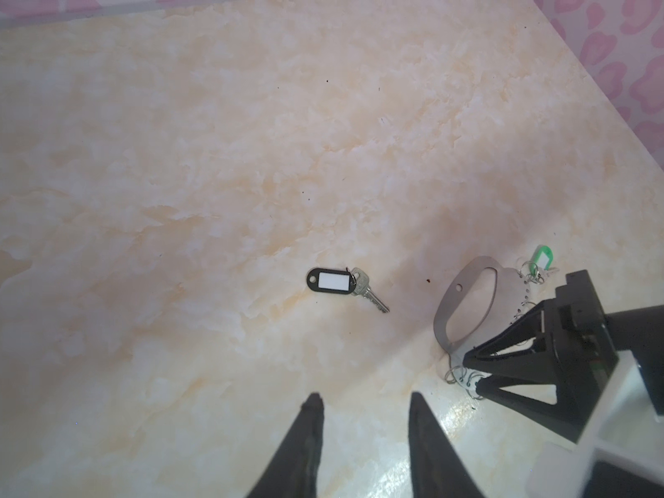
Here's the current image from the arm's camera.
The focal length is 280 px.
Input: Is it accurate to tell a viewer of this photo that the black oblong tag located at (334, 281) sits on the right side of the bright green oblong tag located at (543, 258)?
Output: No.
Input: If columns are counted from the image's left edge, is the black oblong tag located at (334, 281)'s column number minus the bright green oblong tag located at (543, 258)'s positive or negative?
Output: Negative.
